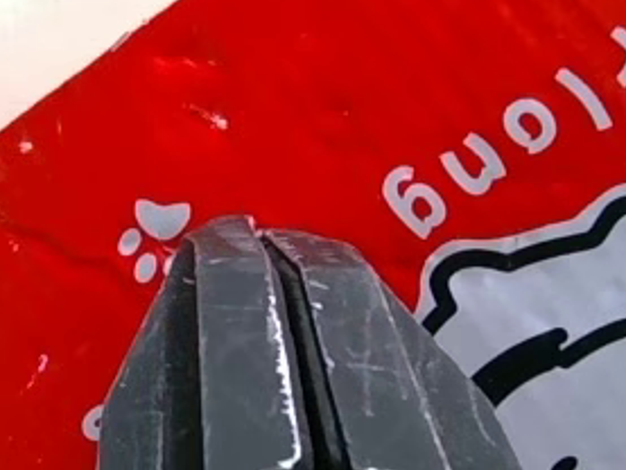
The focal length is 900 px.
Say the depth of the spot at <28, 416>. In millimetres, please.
The depth is 106 millimetres.
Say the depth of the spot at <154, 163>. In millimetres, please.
The depth is 114 millimetres.
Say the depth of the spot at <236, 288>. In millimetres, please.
The depth is 76 millimetres.
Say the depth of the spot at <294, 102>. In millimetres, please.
The depth is 117 millimetres.
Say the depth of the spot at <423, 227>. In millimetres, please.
The depth is 115 millimetres.
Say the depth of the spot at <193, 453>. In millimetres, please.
The depth is 62 millimetres.
